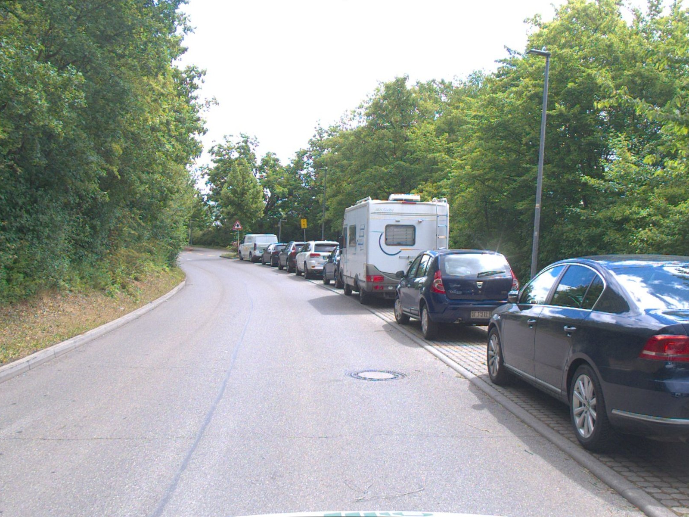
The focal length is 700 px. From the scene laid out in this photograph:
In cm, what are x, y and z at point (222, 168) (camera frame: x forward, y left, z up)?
(7354, 1291, 907)

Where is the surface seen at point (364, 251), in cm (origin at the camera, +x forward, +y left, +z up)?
(1898, -54, 18)

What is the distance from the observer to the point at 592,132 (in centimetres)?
1852

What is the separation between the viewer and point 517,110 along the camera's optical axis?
21.3 meters

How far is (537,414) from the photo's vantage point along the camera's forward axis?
21.5 feet

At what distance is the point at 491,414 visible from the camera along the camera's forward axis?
6732mm

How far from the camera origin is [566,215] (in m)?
19.1

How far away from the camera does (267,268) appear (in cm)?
4450

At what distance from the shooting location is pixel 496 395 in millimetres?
7479

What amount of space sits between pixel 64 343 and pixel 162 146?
26.4ft

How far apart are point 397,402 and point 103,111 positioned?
26.5ft

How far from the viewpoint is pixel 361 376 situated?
8.73 meters

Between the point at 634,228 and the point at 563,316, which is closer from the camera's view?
the point at 563,316

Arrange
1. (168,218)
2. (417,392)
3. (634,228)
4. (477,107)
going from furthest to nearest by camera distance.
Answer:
(168,218), (477,107), (634,228), (417,392)

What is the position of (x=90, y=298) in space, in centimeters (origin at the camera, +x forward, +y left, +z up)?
(1562, 570, -86)

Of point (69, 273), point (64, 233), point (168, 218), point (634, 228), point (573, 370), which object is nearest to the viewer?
point (573, 370)

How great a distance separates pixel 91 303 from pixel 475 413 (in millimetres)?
10736

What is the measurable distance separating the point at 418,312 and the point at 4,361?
23.7ft

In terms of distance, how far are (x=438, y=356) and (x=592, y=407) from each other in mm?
4999

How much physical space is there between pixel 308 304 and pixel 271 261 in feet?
83.8

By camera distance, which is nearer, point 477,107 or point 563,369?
point 563,369

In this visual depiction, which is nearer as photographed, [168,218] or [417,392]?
[417,392]

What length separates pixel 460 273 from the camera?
38.5 ft
